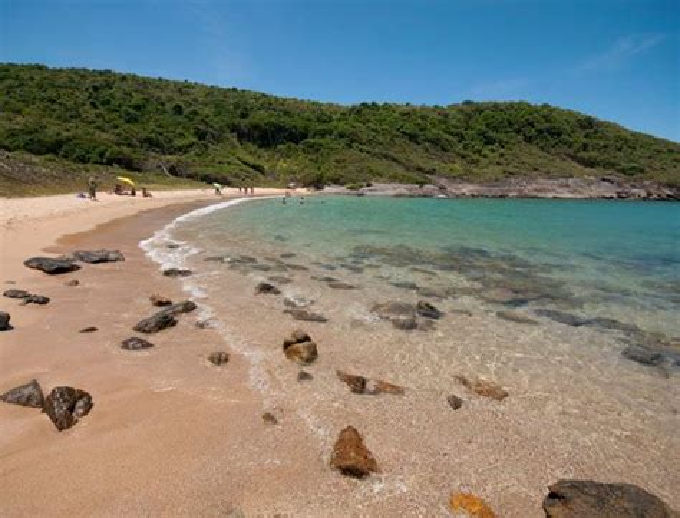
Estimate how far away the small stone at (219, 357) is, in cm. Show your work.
Edges: (207, 358), (229, 358)
Real size ≈ 34.9 cm
Apparent size = 229 - 207 = 22 px
Focal length ≈ 450 px
Depth = focal length × real size / apparent size = 450 × 34.9 / 22 = 713.9 cm
